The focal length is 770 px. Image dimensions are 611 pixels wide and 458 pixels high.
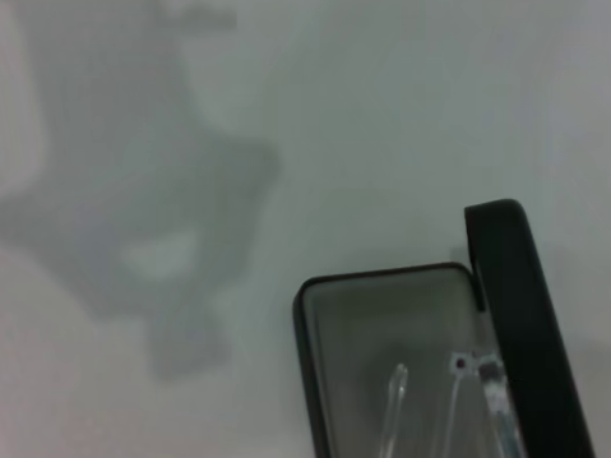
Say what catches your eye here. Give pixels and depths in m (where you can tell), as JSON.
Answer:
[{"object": "lid", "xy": [533, 393]}, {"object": "case", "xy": [319, 393], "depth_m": 0.258}]

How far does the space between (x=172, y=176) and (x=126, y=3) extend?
75 millimetres

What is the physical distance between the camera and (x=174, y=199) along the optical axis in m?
0.28

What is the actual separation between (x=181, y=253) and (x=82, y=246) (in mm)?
33

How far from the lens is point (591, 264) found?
0.30 m

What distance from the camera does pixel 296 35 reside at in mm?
313

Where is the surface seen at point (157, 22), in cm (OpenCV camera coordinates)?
(-5.7, -8.0, 30.1)

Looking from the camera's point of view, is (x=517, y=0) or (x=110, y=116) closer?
(x=110, y=116)

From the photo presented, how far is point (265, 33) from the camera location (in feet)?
1.02

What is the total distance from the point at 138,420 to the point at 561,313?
0.16 meters

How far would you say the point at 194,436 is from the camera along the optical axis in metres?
0.25

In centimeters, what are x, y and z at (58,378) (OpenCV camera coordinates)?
(-7.7, 4.7, 24.6)

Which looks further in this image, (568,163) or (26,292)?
(568,163)

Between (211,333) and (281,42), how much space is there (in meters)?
0.12

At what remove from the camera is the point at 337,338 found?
10.43 inches

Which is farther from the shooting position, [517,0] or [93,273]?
[517,0]

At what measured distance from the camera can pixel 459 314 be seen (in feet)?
0.90

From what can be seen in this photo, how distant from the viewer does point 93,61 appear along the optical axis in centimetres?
29.0
